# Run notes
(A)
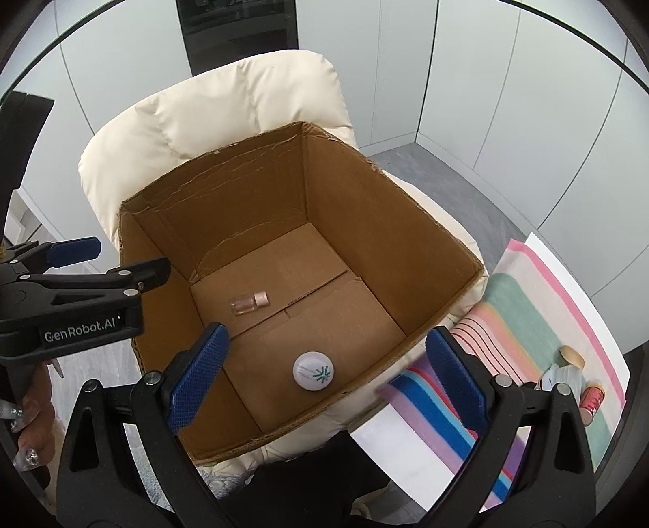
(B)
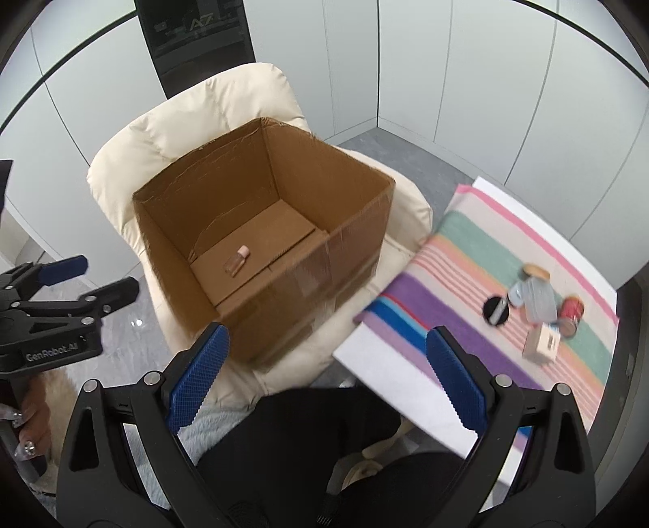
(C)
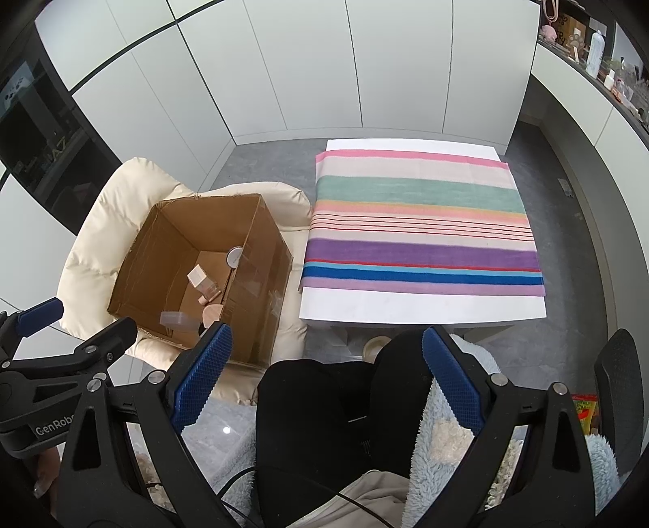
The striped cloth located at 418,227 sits 518 mm from the camera.
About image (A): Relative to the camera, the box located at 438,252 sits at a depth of 217 mm.
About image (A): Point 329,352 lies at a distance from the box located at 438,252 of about 214 mm.
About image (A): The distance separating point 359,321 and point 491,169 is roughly 1113 mm.
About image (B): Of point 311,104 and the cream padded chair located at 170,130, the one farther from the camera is point 311,104.
